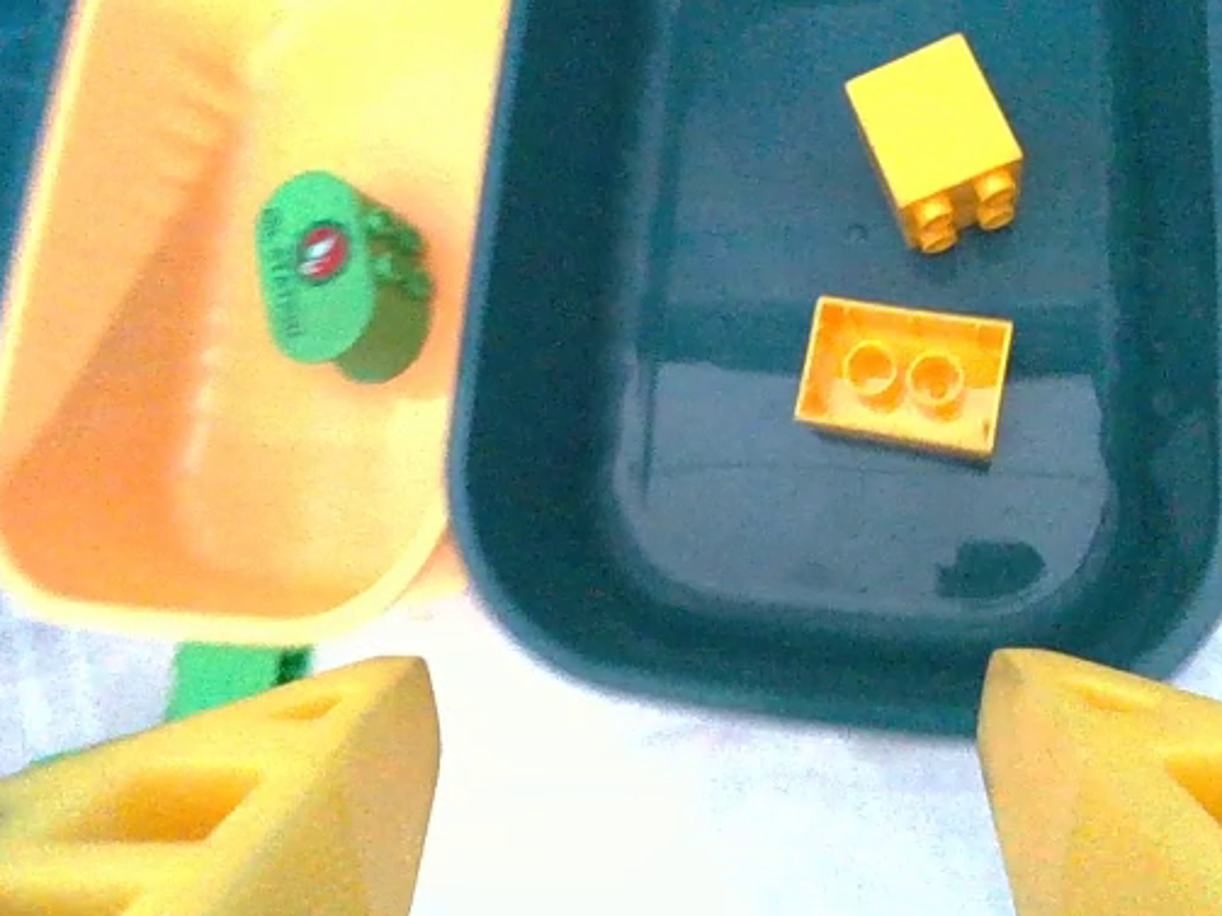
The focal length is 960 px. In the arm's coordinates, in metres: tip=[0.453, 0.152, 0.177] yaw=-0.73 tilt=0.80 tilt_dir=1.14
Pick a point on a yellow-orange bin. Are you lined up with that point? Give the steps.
Yellow-orange bin: pixel (144, 462)
Going straight down, the gripper lands at: (870, 663)
Gap right in the picture ≈ -0.235 m
Gap up in the picture ≈ 0.060 m
Picture right, in the arm's axes = (cos(yaw), sin(yaw)) = (cos(-0.73), sin(-0.73)) = (0.745, -0.667)
Picture up, in the arm's axes = (-sin(yaw), cos(yaw)) = (0.667, 0.745)
Move = gap right · picture right + gap up · picture up = -0.235 · (0.745, -0.667) + 0.060 · (0.667, 0.745) = (-0.135, 0.201) m
Target = tip + move = (0.453, 0.152) + (-0.135, 0.201) = (0.318, 0.353) m
Length of the move = √((-0.135)² + 0.201²) = 0.242 m
Lined up (within 0.02 m)? 0.242 ≥ 0.02, so no
